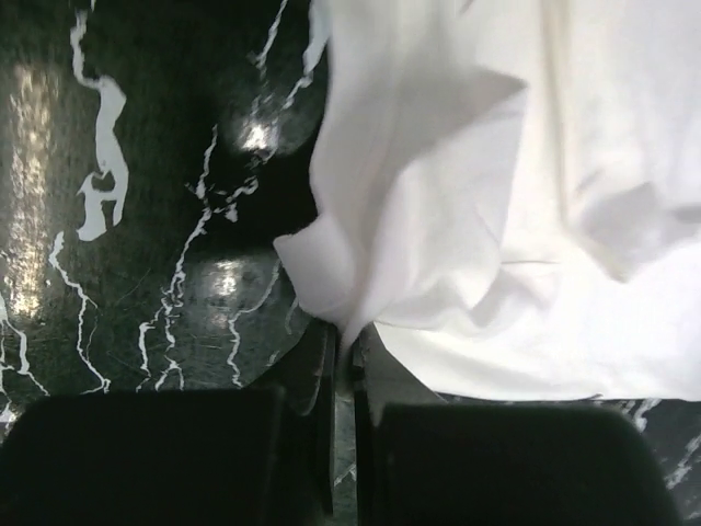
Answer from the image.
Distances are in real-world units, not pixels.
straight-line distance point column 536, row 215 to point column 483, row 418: 20.2 cm
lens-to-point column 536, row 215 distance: 21.4 cm
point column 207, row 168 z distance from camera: 14.6 cm
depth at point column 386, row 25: 14.9 cm
